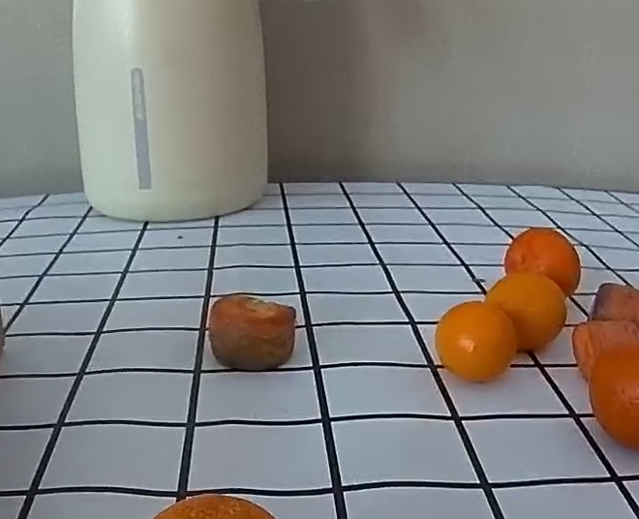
Between pixel (153, 402) and pixel (449, 161), the one closer to the camera is pixel (153, 402).
Depth-wise, of pixel (217, 436) and pixel (68, 315), the nearer is pixel (217, 436).
Of pixel (339, 131) and pixel (635, 296), the one in front from the camera's view is pixel (635, 296).
As the crow flies, pixel (68, 315) to pixel (278, 43) is 33.7 centimetres.
